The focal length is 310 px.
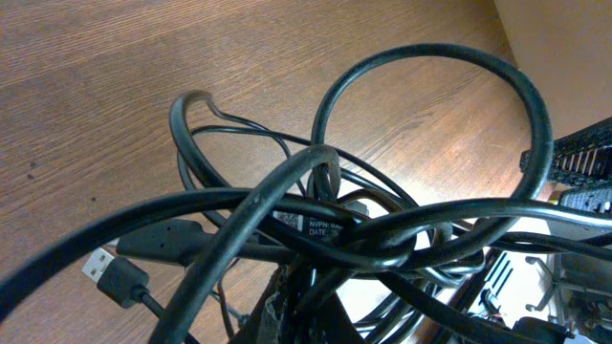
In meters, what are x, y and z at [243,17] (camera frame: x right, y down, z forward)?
(-0.081, -0.199, 0.396)

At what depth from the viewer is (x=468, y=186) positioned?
61.6 cm

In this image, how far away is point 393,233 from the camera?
0.080m

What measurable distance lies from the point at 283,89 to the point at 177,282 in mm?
268

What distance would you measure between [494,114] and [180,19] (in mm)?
661

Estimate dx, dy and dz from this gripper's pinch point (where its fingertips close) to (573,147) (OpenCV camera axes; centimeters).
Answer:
(20.3, -5.3, 13.7)

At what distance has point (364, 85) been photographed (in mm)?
493

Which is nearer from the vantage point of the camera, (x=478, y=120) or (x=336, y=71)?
(x=336, y=71)

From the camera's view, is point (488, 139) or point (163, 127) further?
point (488, 139)

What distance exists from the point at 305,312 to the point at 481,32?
0.811 meters

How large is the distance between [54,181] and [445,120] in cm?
59.7

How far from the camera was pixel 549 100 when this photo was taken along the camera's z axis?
2.443ft

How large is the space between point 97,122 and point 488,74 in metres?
0.745

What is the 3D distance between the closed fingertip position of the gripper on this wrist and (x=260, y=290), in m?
0.310

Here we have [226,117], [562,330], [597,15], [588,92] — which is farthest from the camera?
[588,92]

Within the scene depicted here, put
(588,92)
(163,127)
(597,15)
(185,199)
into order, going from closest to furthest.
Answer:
1. (185,199)
2. (163,127)
3. (597,15)
4. (588,92)

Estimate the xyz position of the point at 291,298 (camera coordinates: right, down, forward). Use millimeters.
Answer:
(-4, 29, 72)

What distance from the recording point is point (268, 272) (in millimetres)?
386

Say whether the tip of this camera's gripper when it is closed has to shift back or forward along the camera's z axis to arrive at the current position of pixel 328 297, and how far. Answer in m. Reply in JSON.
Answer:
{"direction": "back", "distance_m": 0.023}

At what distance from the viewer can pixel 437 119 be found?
582 mm

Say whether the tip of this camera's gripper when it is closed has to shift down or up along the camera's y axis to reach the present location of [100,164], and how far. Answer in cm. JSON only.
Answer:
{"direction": "up", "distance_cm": 4.1}

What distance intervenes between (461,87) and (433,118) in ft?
0.398

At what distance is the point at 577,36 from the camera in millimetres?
656

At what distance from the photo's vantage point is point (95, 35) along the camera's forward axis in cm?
31.1

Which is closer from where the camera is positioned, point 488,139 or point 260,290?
point 260,290

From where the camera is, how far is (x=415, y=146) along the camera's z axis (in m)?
0.545

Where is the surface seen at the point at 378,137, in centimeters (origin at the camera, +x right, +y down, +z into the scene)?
(11.5, -5.7, 50.0)
